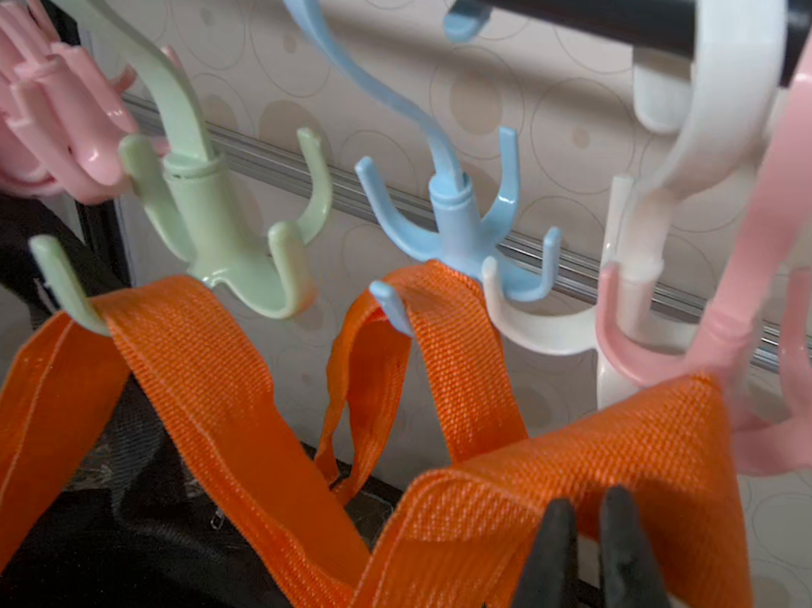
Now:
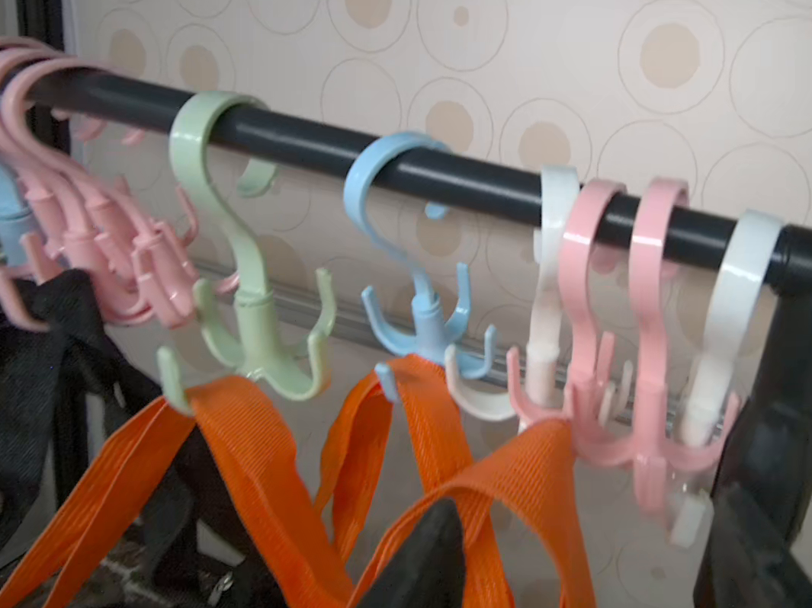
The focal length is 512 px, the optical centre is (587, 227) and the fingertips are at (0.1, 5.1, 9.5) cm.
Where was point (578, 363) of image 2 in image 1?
[728, 305]
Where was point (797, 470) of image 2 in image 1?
out of view
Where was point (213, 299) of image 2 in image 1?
[152, 163]
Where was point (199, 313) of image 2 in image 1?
[134, 183]
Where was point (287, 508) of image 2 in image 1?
[258, 468]
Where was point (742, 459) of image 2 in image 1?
out of view
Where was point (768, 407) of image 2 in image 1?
out of view
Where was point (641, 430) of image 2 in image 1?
out of view
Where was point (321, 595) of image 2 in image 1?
[315, 573]
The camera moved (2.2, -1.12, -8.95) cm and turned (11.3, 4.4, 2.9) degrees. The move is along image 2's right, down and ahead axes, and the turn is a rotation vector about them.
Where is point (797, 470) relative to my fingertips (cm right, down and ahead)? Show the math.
Same point in image 1: out of view, so can't triangulate
Estimated depth ≈ 17.2 cm
Right of the camera ≈ 7.1 cm
Down from the camera ≈ 7.6 cm
Offset = (right, down, depth) − fingertips = (7.1, 7.6, 17.2) − (0.1, 5.1, 9.5) = (7.0, 2.5, 7.7) cm
Between the fingers? no
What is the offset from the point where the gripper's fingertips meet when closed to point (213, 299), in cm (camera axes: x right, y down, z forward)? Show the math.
Same point in image 1: (152, 163)
Lens distortion: small
Corrected for the turn = (152, 163) rotated by (-11.3, -4.4, -2.9) degrees = (80, 288)
Disparity in x = 80 − 213 = -133 px
Pixels from centre = 80 − 587 = -507 px
Depth = (focal length × move right − pixels from centre × move ahead) / disparity = (512 × 2.2 − (-507) × (-8.95)) / (-133) = (1126.4 − 4537.65) / (-133) = -3411.25 / (-133) = 25.6 cm
Right of the camera ≈ -18.7 cm
Down from the camera ≈ 3.4 cm
Offset = (right, down, depth) − fingertips = (-18.7, 3.4, 25.6) − (0.1, 5.1, 9.5) = (-18.8, -1.7, 16.1) cm
Between the fingers? no
